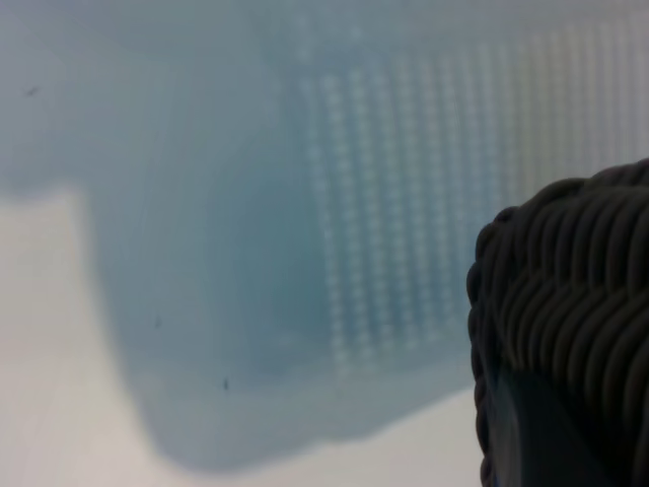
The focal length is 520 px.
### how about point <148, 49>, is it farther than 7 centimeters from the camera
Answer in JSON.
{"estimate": true}

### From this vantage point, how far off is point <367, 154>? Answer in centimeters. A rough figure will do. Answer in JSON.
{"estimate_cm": 22}

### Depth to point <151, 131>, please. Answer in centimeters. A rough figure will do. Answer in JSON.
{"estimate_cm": 17}

